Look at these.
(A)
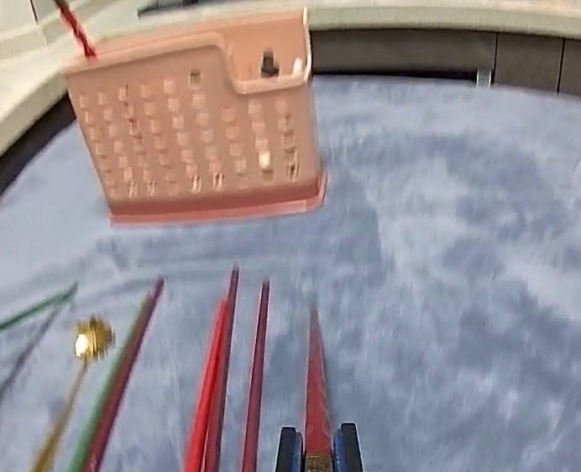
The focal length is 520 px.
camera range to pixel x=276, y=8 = 31.6 inches.
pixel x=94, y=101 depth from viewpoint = 14.6 inches.
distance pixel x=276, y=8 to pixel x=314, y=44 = 3.6 inches.
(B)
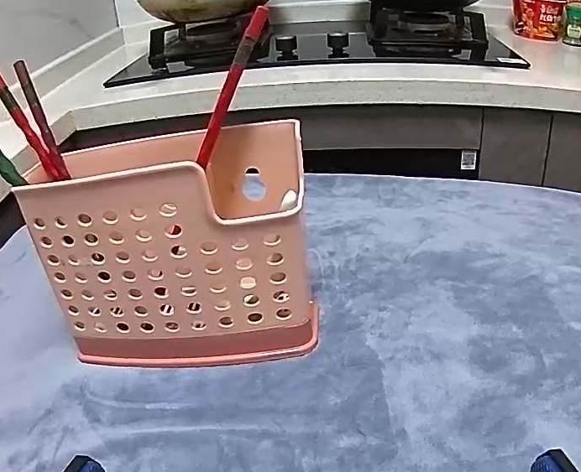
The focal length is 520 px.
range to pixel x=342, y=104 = 30.8 inches.
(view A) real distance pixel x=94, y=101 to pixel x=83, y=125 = 1.1 inches.
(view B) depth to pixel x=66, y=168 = 13.7 inches.
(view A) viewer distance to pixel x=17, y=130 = 25.2 inches.
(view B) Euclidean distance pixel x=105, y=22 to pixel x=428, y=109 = 35.3 inches.
